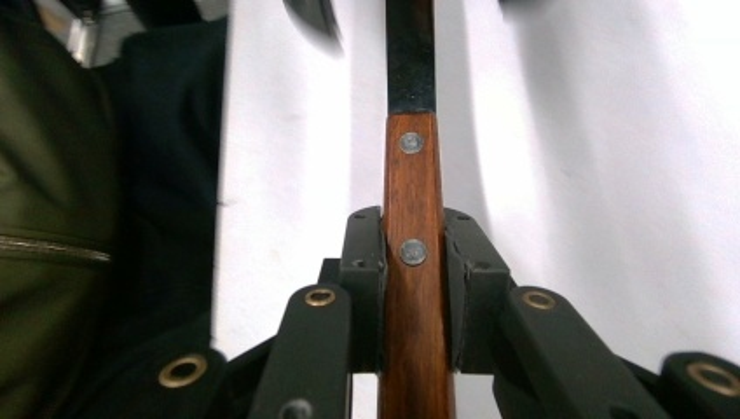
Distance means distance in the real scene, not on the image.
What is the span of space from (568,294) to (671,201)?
0.158 feet

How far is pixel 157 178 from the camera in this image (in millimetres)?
228

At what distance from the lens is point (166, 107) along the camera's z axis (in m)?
0.234

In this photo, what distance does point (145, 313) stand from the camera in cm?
22.0

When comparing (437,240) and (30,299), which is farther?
(30,299)

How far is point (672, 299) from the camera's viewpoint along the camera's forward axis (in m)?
0.116

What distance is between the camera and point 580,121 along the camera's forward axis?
0.458 feet

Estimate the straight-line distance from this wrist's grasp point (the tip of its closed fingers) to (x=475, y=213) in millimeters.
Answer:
35

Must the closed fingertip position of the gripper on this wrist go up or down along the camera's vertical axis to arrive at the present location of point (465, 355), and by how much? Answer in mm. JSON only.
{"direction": "down", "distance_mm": 22}

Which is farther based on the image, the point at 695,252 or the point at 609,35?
the point at 609,35

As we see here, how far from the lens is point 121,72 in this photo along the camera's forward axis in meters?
0.251

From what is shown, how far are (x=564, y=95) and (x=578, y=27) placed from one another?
3.4 centimetres

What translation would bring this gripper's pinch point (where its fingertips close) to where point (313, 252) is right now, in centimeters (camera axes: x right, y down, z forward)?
(-2.9, 0.9, 2.3)

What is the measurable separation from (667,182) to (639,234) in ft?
0.072

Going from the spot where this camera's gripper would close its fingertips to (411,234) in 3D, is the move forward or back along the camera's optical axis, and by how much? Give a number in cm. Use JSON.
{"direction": "back", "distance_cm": 2.6}

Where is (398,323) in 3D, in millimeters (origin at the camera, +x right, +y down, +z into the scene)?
(6, 23, 77)

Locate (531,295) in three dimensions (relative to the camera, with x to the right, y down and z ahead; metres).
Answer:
(0.029, 0.016, 0.068)

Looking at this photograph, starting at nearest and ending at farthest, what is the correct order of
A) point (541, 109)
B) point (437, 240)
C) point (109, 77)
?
point (437, 240) < point (541, 109) < point (109, 77)

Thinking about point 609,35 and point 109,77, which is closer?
point 609,35

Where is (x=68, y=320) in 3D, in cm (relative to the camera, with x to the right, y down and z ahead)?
(-15.0, 5.5, 18.8)

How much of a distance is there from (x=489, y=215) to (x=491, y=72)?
0.061 m

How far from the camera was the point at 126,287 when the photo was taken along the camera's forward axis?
225 mm

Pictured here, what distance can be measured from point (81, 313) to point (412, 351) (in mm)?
198

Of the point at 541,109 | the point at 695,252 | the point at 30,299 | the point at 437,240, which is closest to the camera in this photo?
the point at 437,240

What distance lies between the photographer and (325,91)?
159 millimetres

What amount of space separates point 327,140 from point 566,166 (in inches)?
3.51

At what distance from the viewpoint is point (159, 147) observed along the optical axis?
9.07 inches
